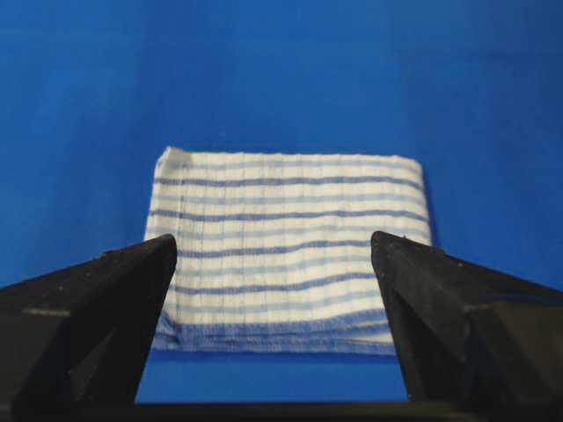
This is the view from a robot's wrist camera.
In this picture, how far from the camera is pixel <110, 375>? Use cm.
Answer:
around 11.9 centimetres
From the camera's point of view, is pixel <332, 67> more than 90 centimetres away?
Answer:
no
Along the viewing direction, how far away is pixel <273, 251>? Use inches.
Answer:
around 14.3 inches
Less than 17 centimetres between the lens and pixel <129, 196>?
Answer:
no
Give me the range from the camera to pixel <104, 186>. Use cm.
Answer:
around 40.5 centimetres
